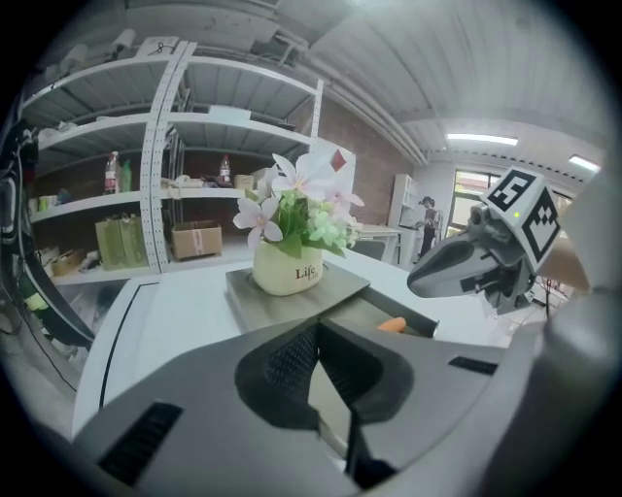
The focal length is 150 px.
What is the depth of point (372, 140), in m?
2.190
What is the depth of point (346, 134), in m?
1.853
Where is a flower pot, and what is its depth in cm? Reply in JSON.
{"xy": [279, 275], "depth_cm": 20.8}
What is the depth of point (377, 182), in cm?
256.1
